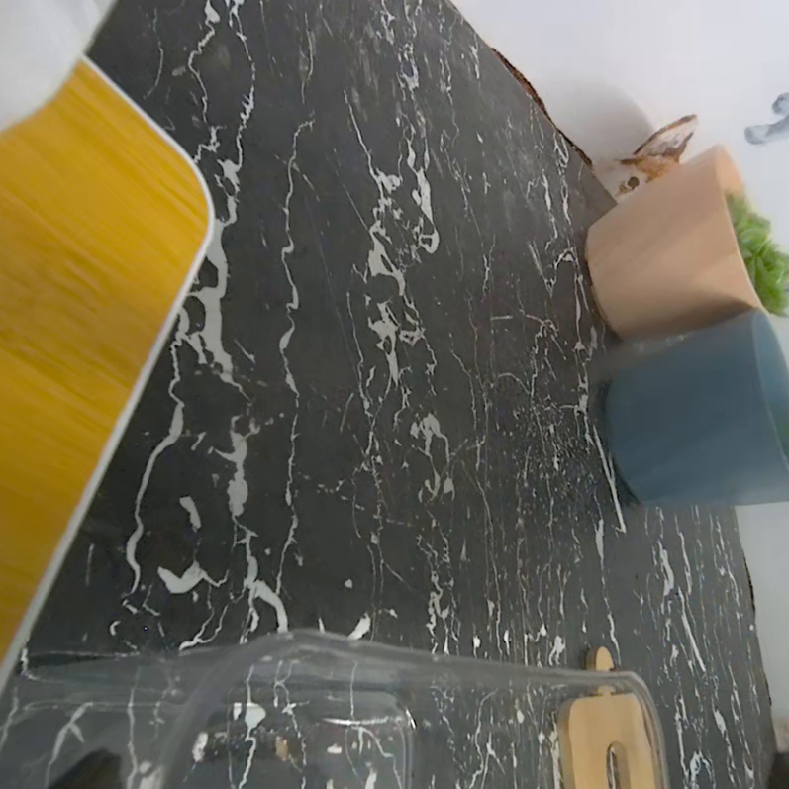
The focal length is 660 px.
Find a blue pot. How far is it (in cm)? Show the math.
Location: (705, 432)
Edge pixels: (675, 341), (729, 504)
Apparent size = sqrt((729 - 675)^2 + (504 - 341)^2) = 172 px
Physical size: about 11.9 cm
Depth = focal length * physical size / apparent size = 660 * 11.9 / 172 = 45.7 cm
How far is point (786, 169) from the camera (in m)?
0.702
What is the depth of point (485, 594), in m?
0.344
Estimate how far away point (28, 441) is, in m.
0.099
